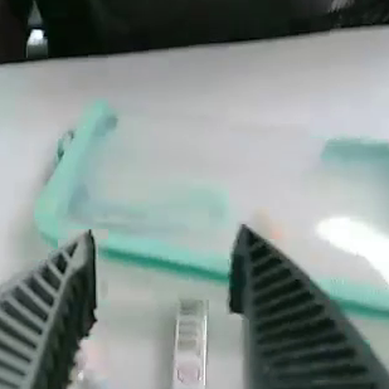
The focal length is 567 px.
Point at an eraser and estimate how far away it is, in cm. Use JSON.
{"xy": [189, 375], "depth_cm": 25.6}
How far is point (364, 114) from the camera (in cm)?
35.0
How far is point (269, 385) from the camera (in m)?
0.085
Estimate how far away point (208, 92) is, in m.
0.393
